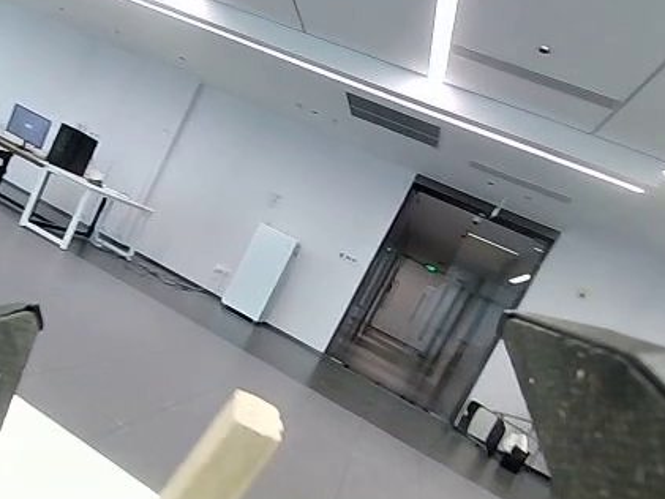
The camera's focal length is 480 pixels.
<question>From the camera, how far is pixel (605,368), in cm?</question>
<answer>7.7</answer>
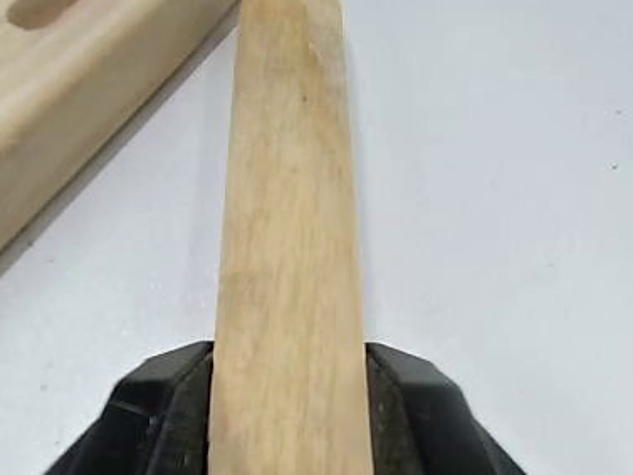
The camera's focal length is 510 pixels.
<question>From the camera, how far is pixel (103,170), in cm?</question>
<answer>12.3</answer>
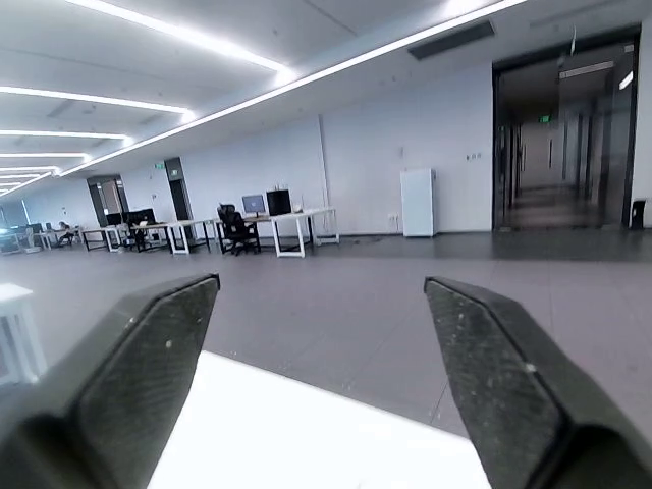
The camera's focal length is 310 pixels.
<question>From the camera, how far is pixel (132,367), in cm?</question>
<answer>6.1</answer>
